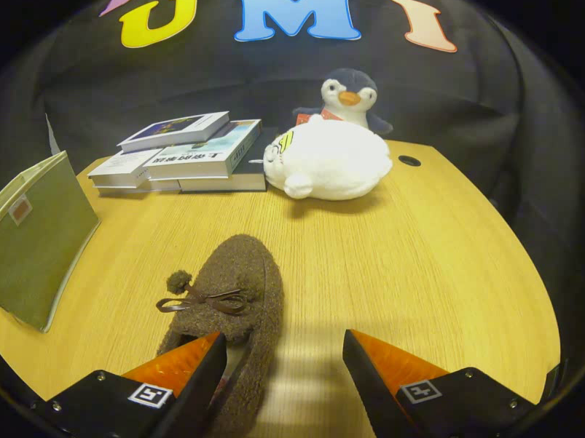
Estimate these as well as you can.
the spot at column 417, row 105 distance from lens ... 518 millimeters
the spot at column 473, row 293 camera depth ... 219 millimeters
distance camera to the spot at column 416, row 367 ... 78 millimeters
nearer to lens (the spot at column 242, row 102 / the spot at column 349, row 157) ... the spot at column 349, row 157
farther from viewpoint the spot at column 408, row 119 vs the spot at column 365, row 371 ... the spot at column 408, row 119
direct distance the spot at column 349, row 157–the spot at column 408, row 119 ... 434 millimeters
